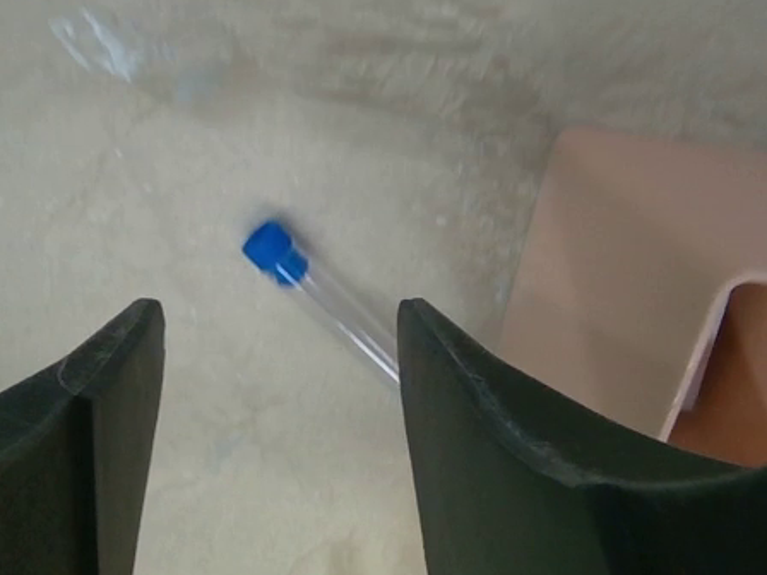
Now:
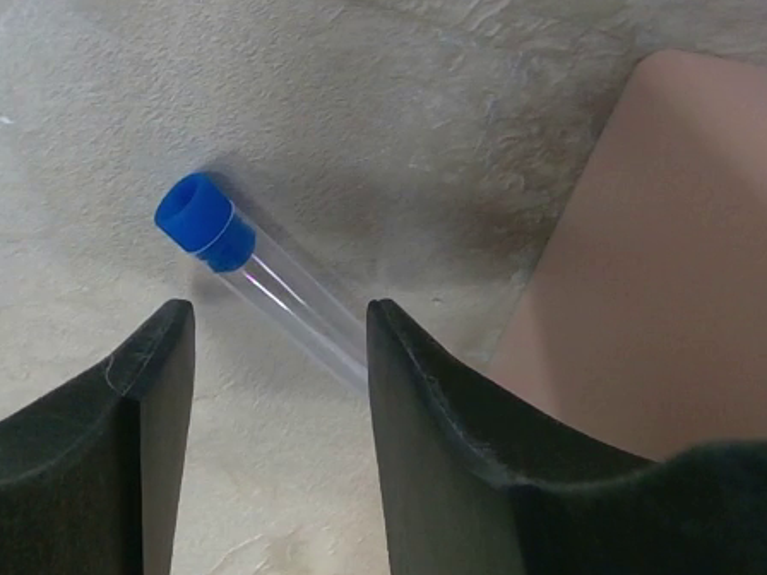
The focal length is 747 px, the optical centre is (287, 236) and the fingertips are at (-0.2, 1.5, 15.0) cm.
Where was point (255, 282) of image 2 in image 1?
[311, 300]
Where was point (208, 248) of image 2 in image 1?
[277, 274]
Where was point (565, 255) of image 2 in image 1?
[532, 279]
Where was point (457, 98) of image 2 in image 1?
[438, 165]
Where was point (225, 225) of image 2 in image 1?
[287, 256]
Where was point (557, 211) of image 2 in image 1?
[520, 245]
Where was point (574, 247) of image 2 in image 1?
[532, 266]
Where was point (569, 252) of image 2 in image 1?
[530, 271]
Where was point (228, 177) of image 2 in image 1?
[289, 222]
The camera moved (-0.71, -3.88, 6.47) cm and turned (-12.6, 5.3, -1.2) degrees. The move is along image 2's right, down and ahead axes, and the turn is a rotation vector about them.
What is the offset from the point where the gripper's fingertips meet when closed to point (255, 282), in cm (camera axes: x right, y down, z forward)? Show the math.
In image 1: (311, 300)
Lens distortion: small
Corrected for the turn = (311, 300) rotated by (12.6, -5.3, 1.2) degrees = (242, 135)
Disparity in y = 135 - 282 = -147 px
Pixels from centre = 135 - 236 = -101 px
Depth = (focal length * move down - pixels from centre * move ahead) / disparity = (747 * (-3.88) - (-101) * 6.47) / (-147) = (-2898.36 - (-653.47)) / (-147) = -2244.89 / (-147) = 15.3 cm
Right of the camera = (x - centre x) * depth / focal length = (255 - 287) * 15.3 / 747 = -0.7 cm
Down from the camera = (y - centre y) * depth / focal length = (282 - 236) * 15.3 / 747 = 0.9 cm
Offset = (right, down, depth) - fingertips = (-0.7, 0.9, 15.3) - (-0.2, 1.5, 15.0) = (-0.5, -0.6, 0.3) cm
Between the fingers? maybe
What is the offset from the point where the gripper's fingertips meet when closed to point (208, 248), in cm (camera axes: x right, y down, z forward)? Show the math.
In image 1: (277, 274)
Lens distortion: small
Corrected for the turn = (277, 274) rotated by (12.6, -5.3, 1.2) degrees = (208, 107)
Disparity in y = 107 - 248 = -141 px
Pixels from centre = 107 - 236 = -129 px
Depth = (focal length * move down - pixels from centre * move ahead) / disparity = (747 * (-3.88) - (-129) * 6.47) / (-141) = (-2898.36 - (-834.63)) / (-141) = -2063.73 / (-141) = 14.6 cm
Right of the camera = (x - centre x) * depth / focal length = (208 - 287) * 14.6 / 747 = -1.5 cm
Down from the camera = (y - centre y) * depth / focal length = (248 - 236) * 14.6 / 747 = 0.2 cm
Offset = (right, down, depth) - fingertips = (-1.5, 0.2, 14.6) - (-0.2, 1.5, 15.0) = (-1.3, -1.3, -0.4) cm
Between the fingers? maybe
